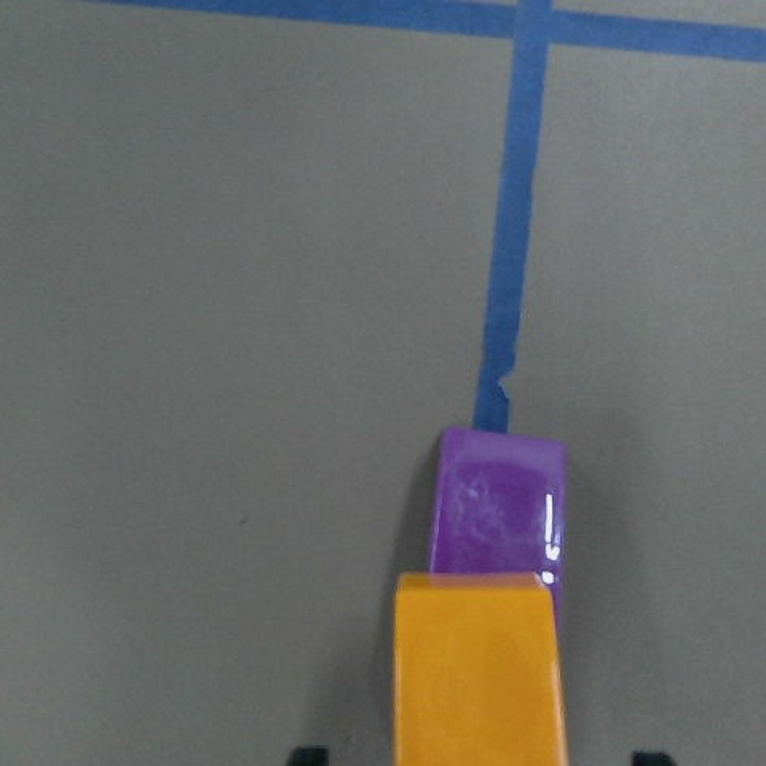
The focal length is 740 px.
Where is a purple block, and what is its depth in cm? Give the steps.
Location: (498, 501)
Edge pixels: (435, 512), (563, 527)
Size in pixels = √((563 - 435)² + (527 - 512)²) = 129 px
True size ≈ 3.1 cm
Depth = focal length · true size / size in pixels = 740 · 3.1 / 129 = 17.8 cm
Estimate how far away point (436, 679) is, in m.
0.15
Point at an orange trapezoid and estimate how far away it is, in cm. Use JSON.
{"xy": [477, 671], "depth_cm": 14.7}
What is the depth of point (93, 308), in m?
0.21
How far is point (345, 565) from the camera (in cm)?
20.2
